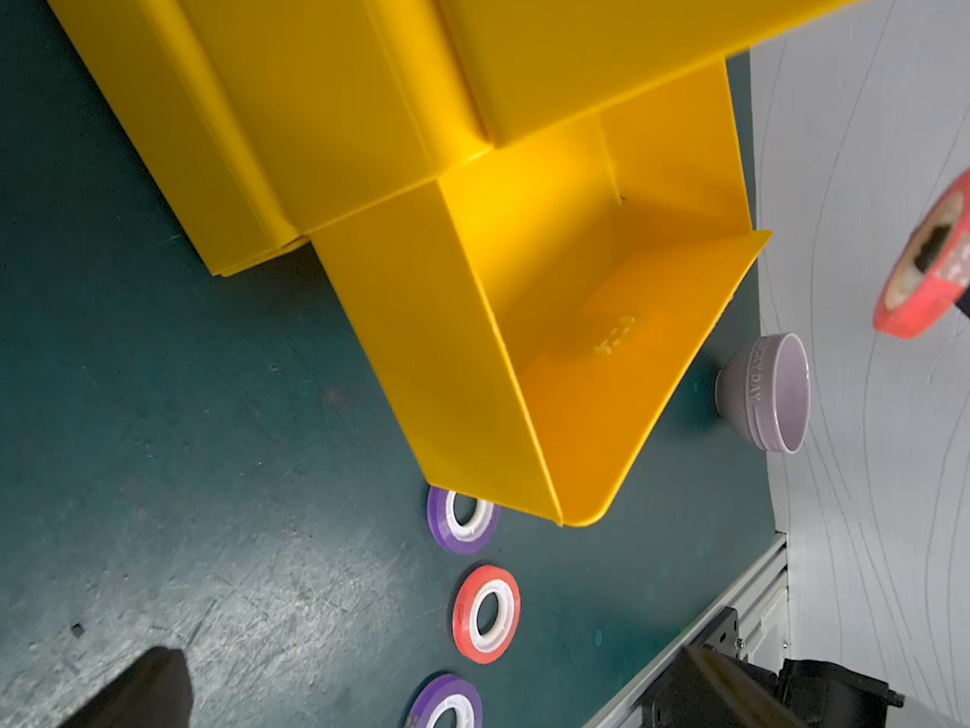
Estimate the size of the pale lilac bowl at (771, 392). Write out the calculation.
Physical size ≈ 10.4 cm
Edge pixels: (762, 336), (762, 449)
Size in the image = 449 - 336 = 113 px
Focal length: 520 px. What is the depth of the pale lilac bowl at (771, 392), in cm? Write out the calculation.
Depth = focal length × physical size / size in the image = 520 × 10.4 / 113 = 47.9 cm
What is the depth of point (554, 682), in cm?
35.9
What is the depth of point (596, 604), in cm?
39.3
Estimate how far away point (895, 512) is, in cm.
61.6
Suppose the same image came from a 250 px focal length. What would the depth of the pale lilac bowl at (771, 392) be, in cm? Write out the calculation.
Depth = focal length × physical size / size in the image = 250 × 10.4 / 113 = 23.0 cm
